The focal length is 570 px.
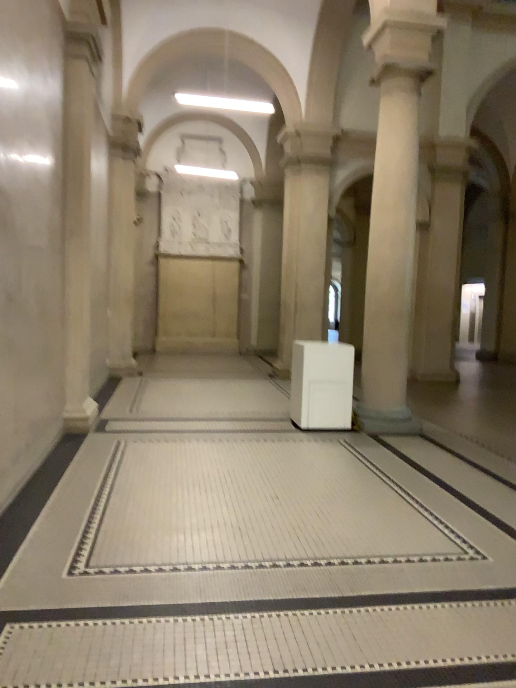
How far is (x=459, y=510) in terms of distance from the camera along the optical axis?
13.5ft

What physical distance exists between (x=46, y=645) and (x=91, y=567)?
706mm

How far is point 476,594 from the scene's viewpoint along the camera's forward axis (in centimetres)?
294

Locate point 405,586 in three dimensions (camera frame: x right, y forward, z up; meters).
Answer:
(0.77, 3.01, -1.29)

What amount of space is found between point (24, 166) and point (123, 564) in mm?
2825

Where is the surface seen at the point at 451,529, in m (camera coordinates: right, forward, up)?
(1.27, 3.78, -1.24)

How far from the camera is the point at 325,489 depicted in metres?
4.47

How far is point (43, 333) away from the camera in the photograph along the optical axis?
4844 millimetres

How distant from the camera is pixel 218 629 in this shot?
101 inches

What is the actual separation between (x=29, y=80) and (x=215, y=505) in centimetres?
326

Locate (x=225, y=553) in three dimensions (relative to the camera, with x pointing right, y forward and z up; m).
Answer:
(-0.19, 3.31, -1.23)

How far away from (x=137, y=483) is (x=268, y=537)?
1.34 m

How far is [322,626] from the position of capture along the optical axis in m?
2.61

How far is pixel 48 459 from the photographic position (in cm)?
496

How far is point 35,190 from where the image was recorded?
14.1ft

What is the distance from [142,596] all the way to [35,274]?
2.76 meters

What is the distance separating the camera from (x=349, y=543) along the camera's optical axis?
3.52 m
